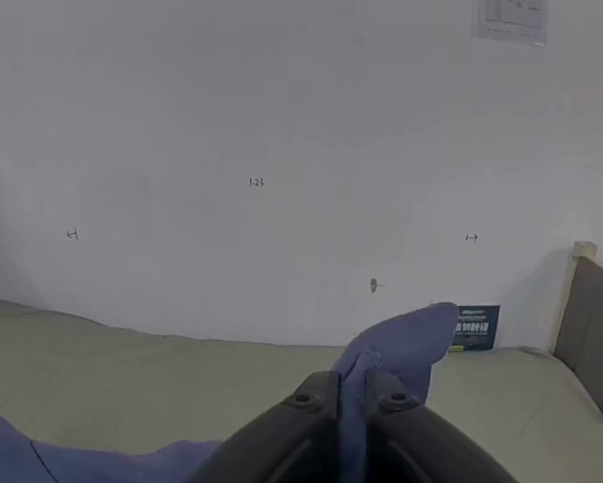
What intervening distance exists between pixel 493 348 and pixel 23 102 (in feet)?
5.74

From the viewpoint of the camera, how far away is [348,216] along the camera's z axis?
1103mm

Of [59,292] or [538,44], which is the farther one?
[59,292]

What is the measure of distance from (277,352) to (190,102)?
0.74 meters

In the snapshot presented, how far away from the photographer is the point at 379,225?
3.609 ft

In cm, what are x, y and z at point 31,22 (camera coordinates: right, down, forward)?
(-94.0, -69.5, 105.0)

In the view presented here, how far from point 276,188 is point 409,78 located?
0.46 meters

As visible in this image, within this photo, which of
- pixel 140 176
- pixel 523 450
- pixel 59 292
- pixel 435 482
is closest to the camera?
pixel 435 482

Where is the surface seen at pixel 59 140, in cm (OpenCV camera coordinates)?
(-79.6, -30.4, 115.5)

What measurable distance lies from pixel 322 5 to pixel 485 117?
52.7 centimetres

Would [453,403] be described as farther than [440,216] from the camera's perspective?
No

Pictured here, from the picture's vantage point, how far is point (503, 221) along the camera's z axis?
1.05 m

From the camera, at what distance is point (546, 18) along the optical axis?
33.51 inches

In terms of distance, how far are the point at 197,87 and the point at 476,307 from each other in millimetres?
1031

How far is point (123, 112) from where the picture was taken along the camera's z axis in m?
1.10

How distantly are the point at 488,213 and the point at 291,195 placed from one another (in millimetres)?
552

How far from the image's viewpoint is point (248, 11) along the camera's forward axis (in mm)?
967

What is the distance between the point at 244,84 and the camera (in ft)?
3.38

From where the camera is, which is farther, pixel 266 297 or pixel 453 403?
pixel 266 297

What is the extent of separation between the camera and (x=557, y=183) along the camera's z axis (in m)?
0.99

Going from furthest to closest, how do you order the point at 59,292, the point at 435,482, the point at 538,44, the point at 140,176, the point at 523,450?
the point at 59,292 → the point at 140,176 → the point at 538,44 → the point at 523,450 → the point at 435,482

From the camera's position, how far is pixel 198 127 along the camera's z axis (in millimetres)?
1083

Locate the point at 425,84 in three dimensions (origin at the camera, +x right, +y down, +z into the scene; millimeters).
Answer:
(316, -406, 966)
